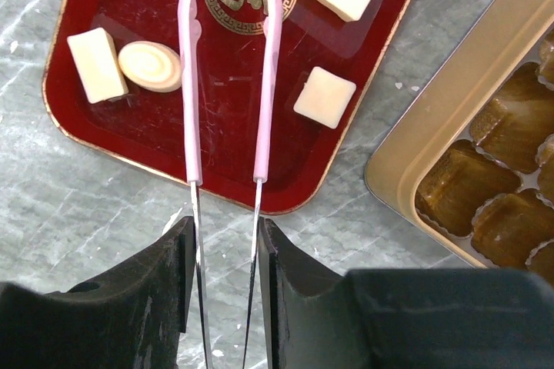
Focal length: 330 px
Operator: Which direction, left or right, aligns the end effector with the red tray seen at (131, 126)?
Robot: left
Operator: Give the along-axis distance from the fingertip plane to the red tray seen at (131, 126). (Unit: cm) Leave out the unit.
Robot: 7.8
